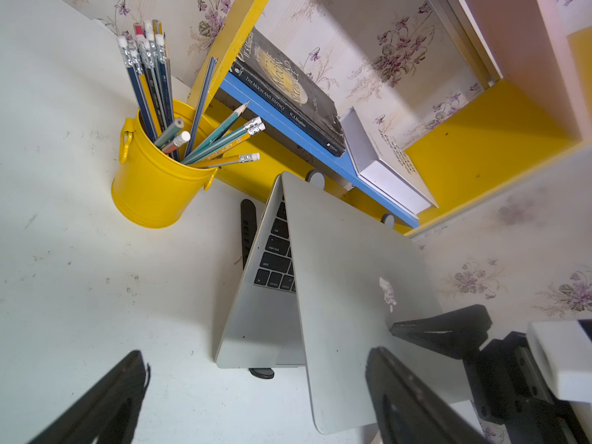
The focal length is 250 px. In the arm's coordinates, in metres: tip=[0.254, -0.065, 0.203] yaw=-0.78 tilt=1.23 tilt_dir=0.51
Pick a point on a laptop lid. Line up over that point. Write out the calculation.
Laptop lid: at (343, 269)
Where the gripper would land: (120, 398)
Error right in the image ≈ 0.137 m
Error up in the image ≈ 0.098 m
Image right, in the arm's axes = (cos(yaw), sin(yaw)) = (cos(-0.78), sin(-0.78)) = (0.711, -0.703)
Image up, in the arm's axes = (-sin(yaw), cos(yaw)) = (0.703, 0.711)
Move = error right × image right + error up × image up = 0.137 × (0.711, -0.703) + 0.098 × (0.703, 0.711) = (0.166, -0.027) m
Goal = tip + move = (0.254, -0.065) + (0.166, -0.027) = (0.420, -0.092) m
Length of the move = √(0.166² + (-0.027)²) = 0.168 m
Lined up to begin with (within 0.02 m)? 0.168 ≥ 0.02, so no
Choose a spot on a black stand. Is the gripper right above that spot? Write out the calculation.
Black stand: at (248, 223)
Where the gripper would land: (120, 398)
Error right in the image ≈ 0.124 m
Error up in the image ≈ 0.233 m
Image right, in the arm's axes = (cos(yaw), sin(yaw)) = (cos(-0.78), sin(-0.78)) = (0.711, -0.703)
Image up, in the arm's axes = (-sin(yaw), cos(yaw)) = (0.703, 0.711)
Move = error right × image right + error up × image up = 0.124 × (0.711, -0.703) + 0.233 × (0.703, 0.711) = (0.252, 0.078) m
Goal = tip + move = (0.254, -0.065) + (0.252, 0.078) = (0.506, 0.013) m
Length of the move = √(0.252² + 0.078²) = 0.264 m
Lined up (within 0.02 m)? 0.264 ≥ 0.02, so no
